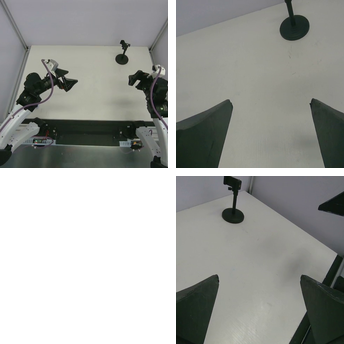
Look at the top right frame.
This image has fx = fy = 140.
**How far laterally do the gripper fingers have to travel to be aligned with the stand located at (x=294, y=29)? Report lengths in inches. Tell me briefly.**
3.3 inches to the right, approximately.

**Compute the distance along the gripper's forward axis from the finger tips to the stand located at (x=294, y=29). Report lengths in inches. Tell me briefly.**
Estimated 15.7 inches.

